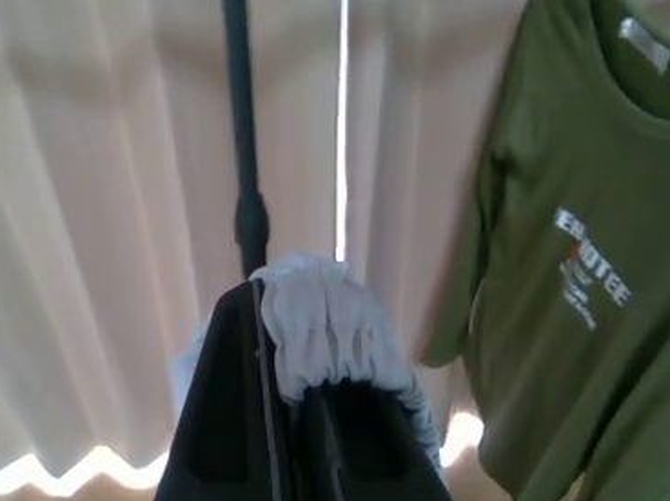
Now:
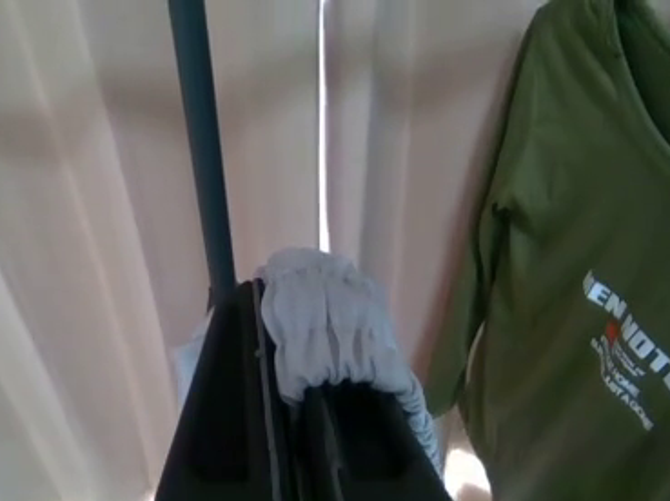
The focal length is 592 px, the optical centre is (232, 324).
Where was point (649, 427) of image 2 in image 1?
[592, 328]
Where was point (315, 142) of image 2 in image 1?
[334, 95]
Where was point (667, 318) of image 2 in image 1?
[612, 231]
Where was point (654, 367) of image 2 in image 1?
[598, 274]
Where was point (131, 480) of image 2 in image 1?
[157, 421]
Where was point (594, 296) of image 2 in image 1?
[561, 223]
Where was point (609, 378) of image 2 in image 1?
[567, 291]
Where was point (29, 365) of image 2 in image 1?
[77, 294]
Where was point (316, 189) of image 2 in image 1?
[334, 139]
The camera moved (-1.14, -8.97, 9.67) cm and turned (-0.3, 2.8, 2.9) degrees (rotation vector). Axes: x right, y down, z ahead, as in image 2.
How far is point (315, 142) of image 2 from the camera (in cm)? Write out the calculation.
In image 1: (334, 95)
Lens distortion: small
Without the rotation = (334, 95) rotated by (0.3, -2.8, -2.9) degrees = (293, 89)
Shift in y = 89 - 142 = -53 px
Pixels from centre = 89 - 324 = -235 px
Depth = (focal length × move down - pixels from centre × move ahead) / shift = (592 × (-8.97) - (-235) × 9.67) / (-53) = (-5310.24 - (-2272.45)) / (-53) = -3037.79 / (-53) = 57.3 cm
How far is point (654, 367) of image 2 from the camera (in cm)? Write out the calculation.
In image 1: (598, 274)
Lens distortion: small
Without the rotation = (598, 274) rotated by (0.3, -2.8, -2.9) degrees = (556, 255)
Shift in y = 255 - 367 = -112 px
Pixels from centre = 255 - 324 = -69 px
Depth = (focal length × move down - pixels from centre × move ahead) / shift = (592 × (-8.97) - (-69) × 9.67) / (-112) = (-5310.24 - (-667.23)) / (-112) = -4643.01 / (-112) = 41.5 cm
